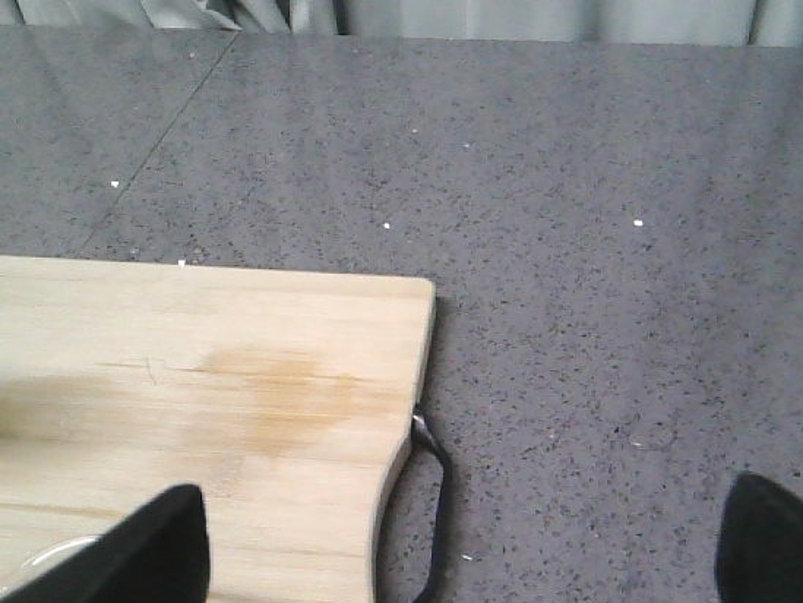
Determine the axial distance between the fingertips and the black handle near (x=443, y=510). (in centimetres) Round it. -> 15 cm.
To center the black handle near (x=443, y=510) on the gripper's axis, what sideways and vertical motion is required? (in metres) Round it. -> Left: 0.01 m, down: 0.10 m.
